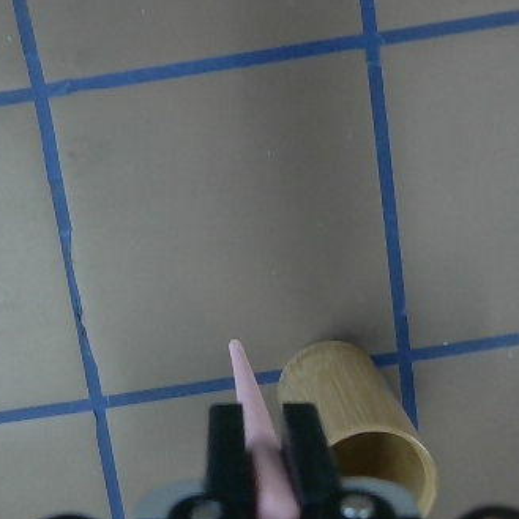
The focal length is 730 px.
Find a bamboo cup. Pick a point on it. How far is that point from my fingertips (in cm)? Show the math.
Where the fingertips would meet: at (261, 455), depth ≈ 16.0 cm
Bamboo cup: at (377, 415), depth ≈ 44.5 cm
Ahead = object depth − fingertip depth = 44.5 − 16.0 = 28.5 cm
Right of the fingertips ≈ 9.0 cm
Down from the fingertips ≈ 8.3 cm
Distance = √(ahead² + right² + down²) = √(28.5² + 9.0² + 8.3²) = 31.0 cm
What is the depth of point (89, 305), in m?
0.550
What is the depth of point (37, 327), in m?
0.552
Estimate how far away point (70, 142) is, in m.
0.526
